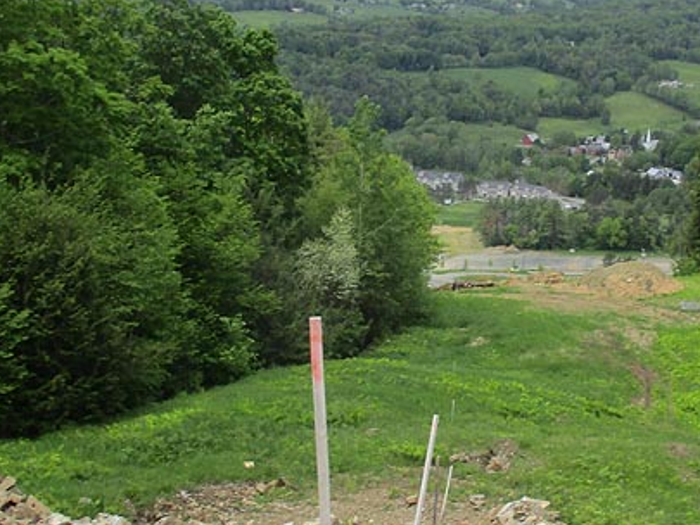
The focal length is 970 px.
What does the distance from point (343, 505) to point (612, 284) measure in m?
41.1

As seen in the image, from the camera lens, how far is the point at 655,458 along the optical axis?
18.4 metres

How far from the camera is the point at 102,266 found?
22182 mm

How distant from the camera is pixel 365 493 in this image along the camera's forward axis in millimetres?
16270

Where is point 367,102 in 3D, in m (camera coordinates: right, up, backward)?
(0.77, 6.54, -40.55)

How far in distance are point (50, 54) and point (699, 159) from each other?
48672mm

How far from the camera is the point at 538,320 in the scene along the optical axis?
135ft

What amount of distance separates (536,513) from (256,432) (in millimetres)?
7220

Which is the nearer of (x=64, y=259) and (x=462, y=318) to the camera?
(x=64, y=259)

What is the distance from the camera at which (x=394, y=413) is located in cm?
2255

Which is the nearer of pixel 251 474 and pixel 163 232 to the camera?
pixel 251 474

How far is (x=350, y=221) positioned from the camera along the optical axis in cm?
3884

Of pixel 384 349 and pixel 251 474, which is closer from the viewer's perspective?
pixel 251 474

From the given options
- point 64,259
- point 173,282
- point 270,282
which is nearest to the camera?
point 64,259

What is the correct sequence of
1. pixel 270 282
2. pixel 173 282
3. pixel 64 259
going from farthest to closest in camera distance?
pixel 270 282
pixel 173 282
pixel 64 259

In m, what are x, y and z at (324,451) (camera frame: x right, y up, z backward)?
(-0.18, -1.34, -6.80)

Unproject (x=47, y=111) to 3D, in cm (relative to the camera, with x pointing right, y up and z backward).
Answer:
(-759, 378, -2567)

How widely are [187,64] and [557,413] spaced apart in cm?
1978

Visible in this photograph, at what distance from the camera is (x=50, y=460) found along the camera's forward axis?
16716 millimetres

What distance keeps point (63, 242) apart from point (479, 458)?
1007 cm

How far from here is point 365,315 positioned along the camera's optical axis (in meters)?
40.4

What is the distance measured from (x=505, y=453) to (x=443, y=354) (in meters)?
16.6

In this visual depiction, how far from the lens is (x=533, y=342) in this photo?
3636 cm
